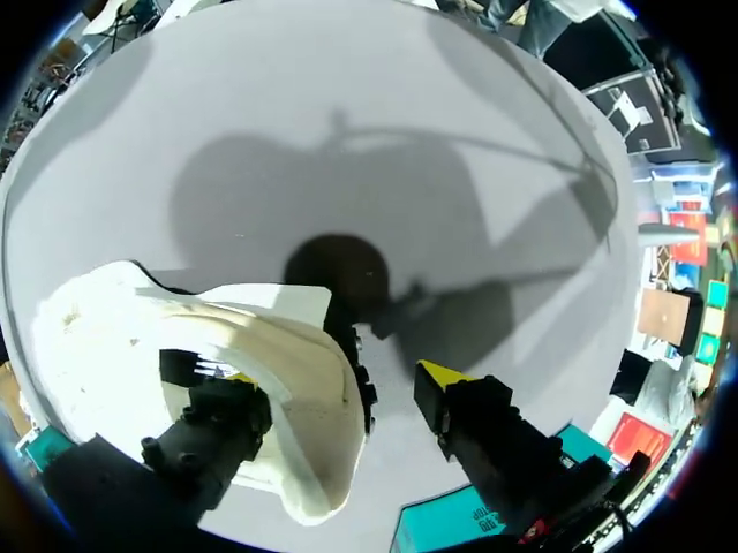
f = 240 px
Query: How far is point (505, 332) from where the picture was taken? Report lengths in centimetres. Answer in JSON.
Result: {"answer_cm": 19.1}
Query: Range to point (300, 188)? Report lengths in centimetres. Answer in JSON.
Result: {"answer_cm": 14.4}
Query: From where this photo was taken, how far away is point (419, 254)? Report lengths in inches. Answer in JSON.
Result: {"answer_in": 6.5}
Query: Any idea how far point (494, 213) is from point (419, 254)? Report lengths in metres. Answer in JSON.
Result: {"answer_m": 0.078}
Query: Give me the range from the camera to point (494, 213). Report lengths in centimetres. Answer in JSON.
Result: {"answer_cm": 17.4}
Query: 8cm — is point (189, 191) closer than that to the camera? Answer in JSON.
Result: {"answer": false}
